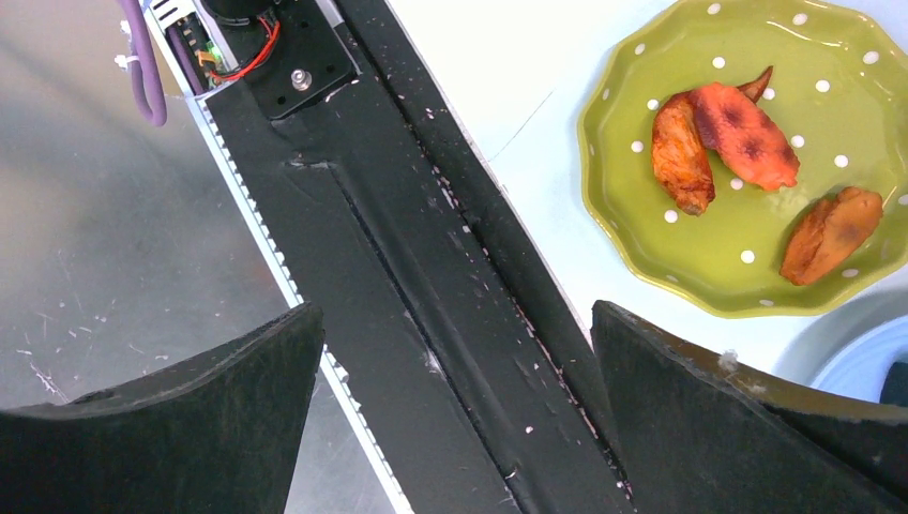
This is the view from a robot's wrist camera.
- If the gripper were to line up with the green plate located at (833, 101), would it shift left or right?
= right
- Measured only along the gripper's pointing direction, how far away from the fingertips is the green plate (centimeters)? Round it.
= 16
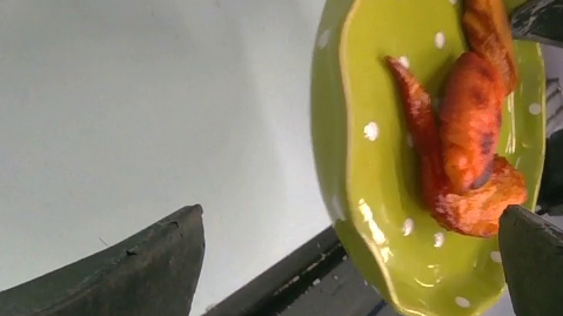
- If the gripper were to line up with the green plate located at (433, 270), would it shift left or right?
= right
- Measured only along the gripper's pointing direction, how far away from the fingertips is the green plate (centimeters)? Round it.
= 2
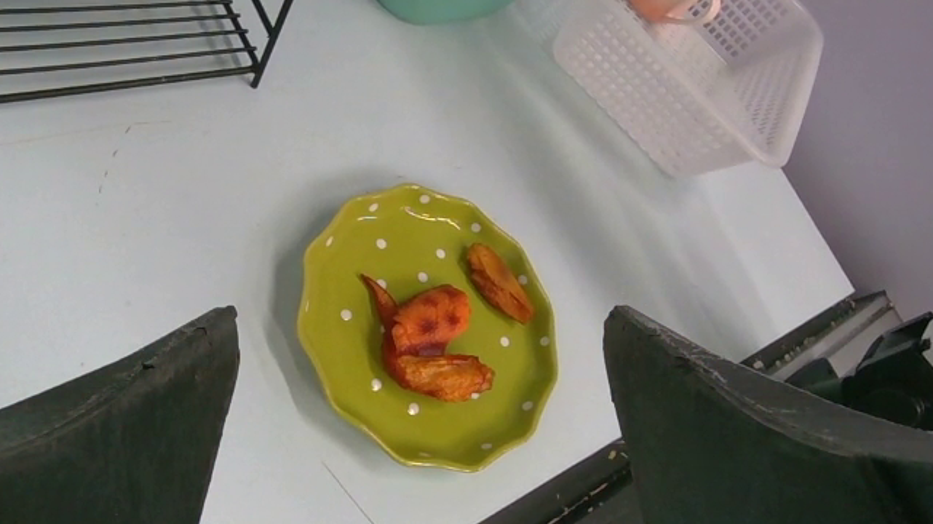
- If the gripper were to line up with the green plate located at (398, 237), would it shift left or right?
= left
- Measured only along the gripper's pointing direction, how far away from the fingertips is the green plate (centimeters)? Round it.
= 21
